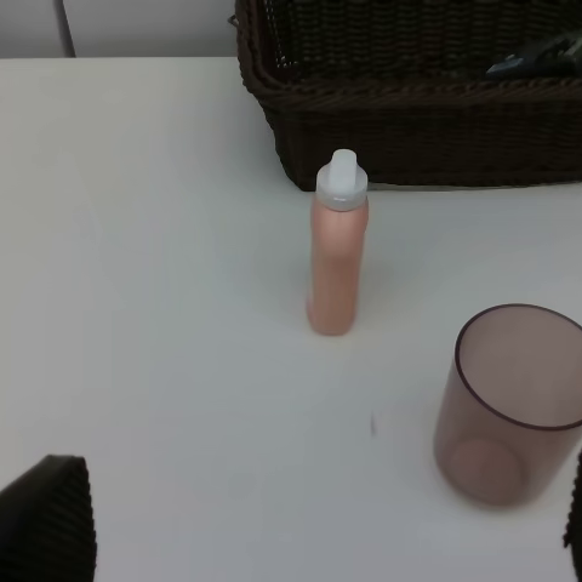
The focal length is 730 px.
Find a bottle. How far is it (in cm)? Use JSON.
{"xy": [341, 205], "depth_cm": 39.7}
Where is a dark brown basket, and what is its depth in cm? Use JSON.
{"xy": [414, 102], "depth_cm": 47.1}
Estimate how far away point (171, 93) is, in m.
0.628
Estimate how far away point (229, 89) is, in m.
0.635
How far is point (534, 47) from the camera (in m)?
0.567
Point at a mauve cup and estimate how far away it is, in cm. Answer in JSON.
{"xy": [529, 382], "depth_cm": 39.2}
